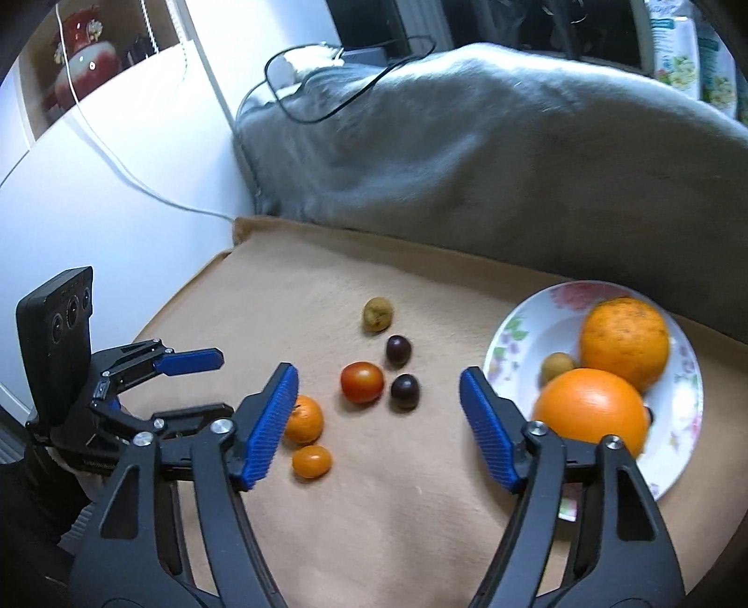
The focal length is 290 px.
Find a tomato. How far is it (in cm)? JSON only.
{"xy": [362, 380], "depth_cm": 20.0}
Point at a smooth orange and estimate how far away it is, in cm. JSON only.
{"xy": [588, 406], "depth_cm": 10.4}
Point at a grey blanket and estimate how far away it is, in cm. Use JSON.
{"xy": [554, 165], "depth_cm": 15.2}
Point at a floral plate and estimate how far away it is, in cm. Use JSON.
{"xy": [543, 326], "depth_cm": 19.0}
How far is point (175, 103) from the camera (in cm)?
28.6
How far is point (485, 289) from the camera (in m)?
0.248
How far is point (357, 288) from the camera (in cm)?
29.9
